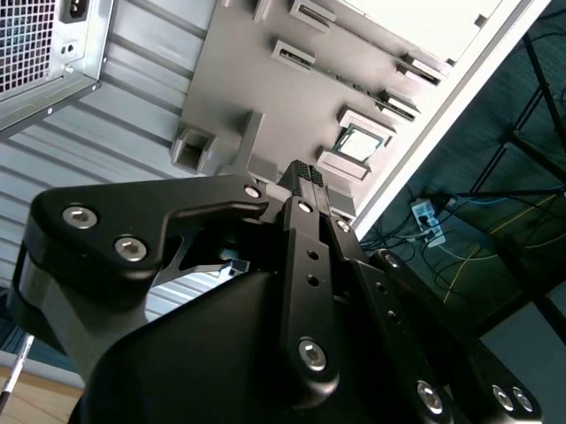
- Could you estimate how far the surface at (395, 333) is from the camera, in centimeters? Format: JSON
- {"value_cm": 8.0}
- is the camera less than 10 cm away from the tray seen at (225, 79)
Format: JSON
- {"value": false}
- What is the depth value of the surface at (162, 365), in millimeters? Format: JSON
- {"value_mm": 58}
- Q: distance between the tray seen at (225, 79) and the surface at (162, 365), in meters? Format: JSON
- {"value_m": 0.316}
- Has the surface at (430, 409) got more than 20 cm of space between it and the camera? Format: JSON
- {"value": false}
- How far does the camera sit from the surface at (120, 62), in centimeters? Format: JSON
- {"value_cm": 33.4}
